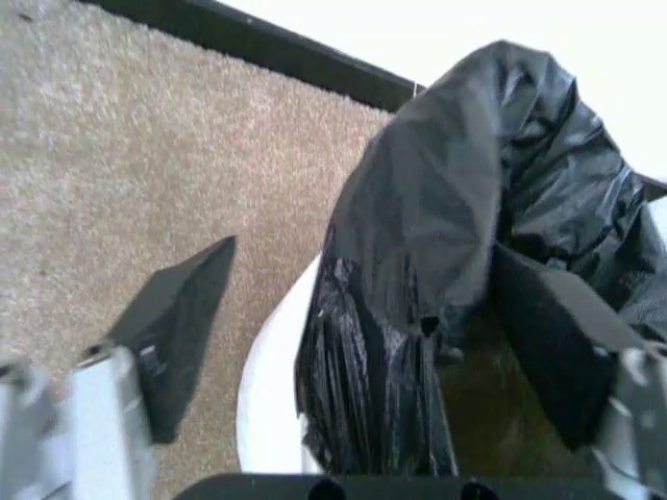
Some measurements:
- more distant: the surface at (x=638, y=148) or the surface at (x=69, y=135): the surface at (x=638, y=148)
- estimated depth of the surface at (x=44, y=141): 31.1 centimeters
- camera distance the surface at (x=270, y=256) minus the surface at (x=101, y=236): 7.2 centimeters
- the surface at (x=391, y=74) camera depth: 46.6 centimeters
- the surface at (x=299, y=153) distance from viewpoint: 43.2 centimeters
